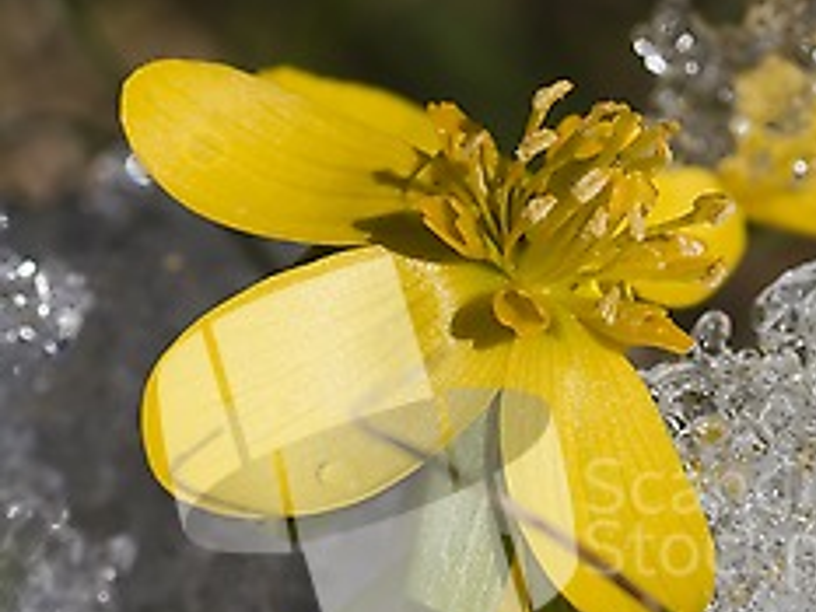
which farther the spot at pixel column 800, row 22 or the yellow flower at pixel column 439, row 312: the spot at pixel column 800, row 22
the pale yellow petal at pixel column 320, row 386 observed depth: 153 millimetres
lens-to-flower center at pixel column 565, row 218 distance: 157 millimetres
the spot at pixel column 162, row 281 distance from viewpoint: 192 millimetres
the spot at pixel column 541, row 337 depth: 157 millimetres
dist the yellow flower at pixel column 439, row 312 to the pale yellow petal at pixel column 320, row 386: 7 millimetres
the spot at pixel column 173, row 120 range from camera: 157 millimetres
